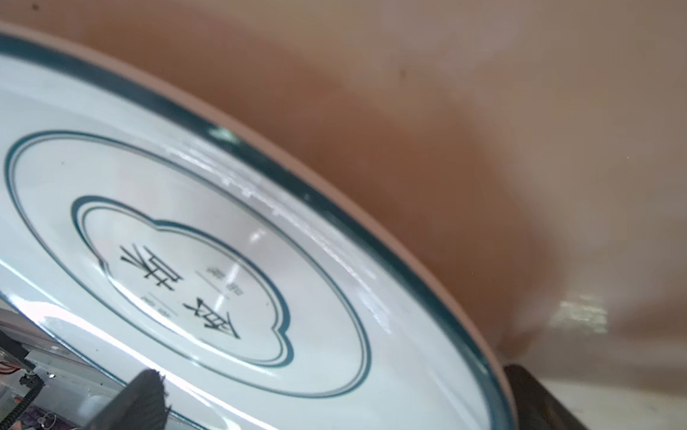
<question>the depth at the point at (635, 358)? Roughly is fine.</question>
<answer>8 cm or so.</answer>
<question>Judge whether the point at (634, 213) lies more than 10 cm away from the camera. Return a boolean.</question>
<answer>false</answer>
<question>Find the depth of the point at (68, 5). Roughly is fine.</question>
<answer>7 cm.</answer>
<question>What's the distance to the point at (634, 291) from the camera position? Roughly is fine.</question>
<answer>Approximately 7 cm.</answer>
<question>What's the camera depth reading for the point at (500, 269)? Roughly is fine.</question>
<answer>I'd say 8 cm.</answer>
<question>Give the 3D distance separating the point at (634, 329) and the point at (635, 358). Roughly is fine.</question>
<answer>That's roughly 1 cm.</answer>
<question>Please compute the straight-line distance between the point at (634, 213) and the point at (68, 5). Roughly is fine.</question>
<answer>roughly 10 cm</answer>
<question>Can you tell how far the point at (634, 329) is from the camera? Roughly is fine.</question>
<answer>Roughly 8 cm.</answer>
